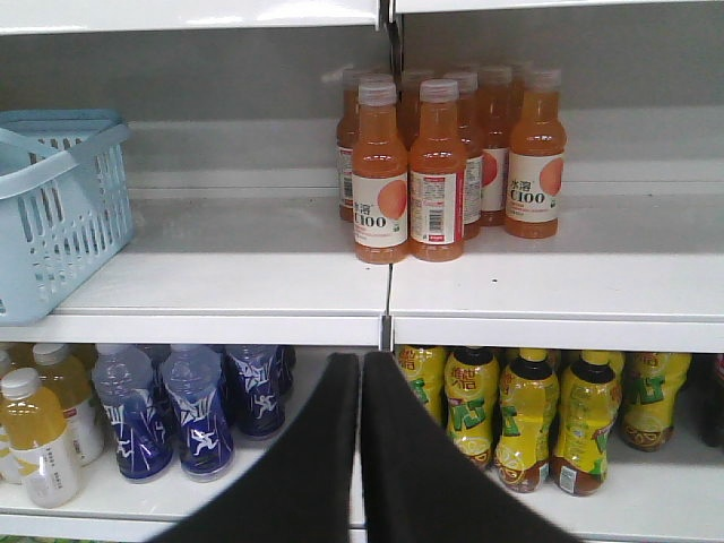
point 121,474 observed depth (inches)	29.8
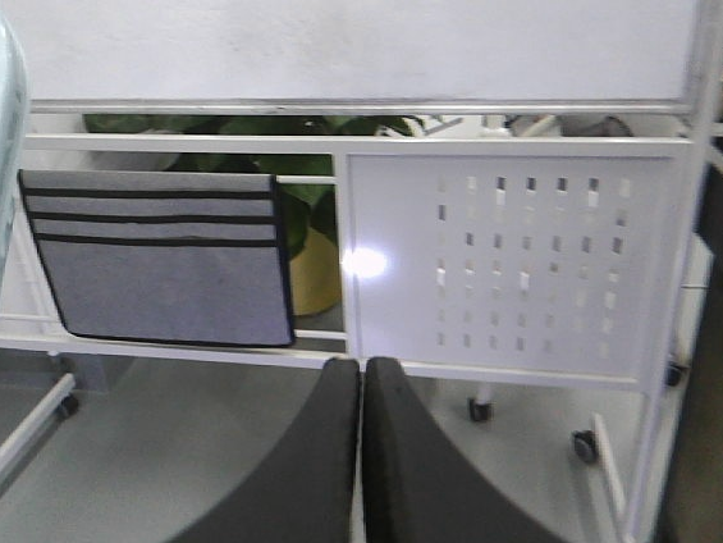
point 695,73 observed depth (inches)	28.6
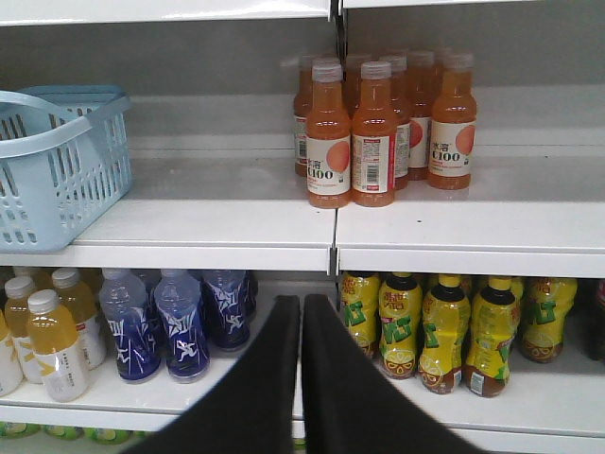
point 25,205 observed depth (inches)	21.6
